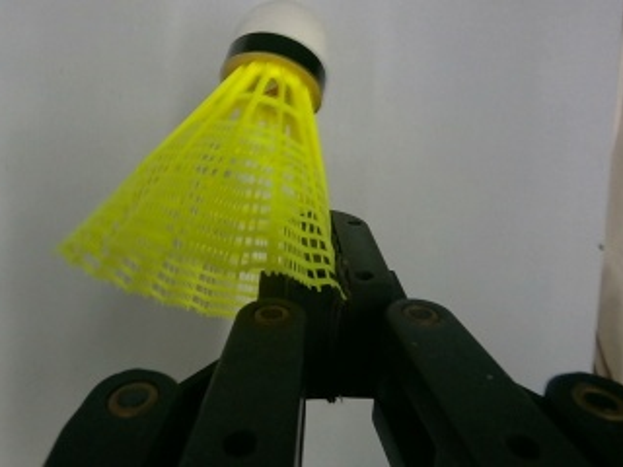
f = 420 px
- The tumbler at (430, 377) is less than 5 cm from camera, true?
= No tumbler visible.
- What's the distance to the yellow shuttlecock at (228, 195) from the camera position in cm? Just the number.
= 8.6
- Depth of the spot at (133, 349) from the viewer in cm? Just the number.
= 17.2
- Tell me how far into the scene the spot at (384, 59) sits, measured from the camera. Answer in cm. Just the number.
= 18.2
